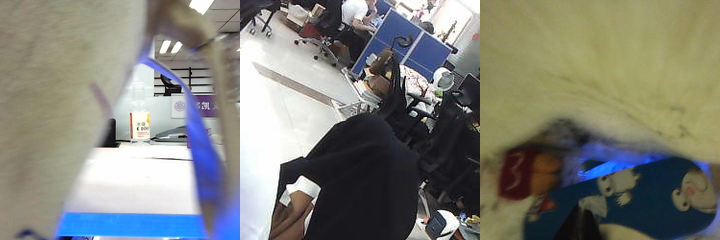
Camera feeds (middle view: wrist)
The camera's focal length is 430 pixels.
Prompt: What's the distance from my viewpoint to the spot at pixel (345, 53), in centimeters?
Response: Approximately 699.0 cm.

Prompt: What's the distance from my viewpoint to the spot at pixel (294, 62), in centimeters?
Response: Approximately 605.4 cm.

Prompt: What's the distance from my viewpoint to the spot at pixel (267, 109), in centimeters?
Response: Approximately 106.8 cm.

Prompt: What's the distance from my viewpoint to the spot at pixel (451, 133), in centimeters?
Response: Approximately 345.0 cm.

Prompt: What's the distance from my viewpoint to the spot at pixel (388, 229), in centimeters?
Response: Approximately 106.7 cm.

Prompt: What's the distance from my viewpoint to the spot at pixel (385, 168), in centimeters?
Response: Approximately 110.9 cm.

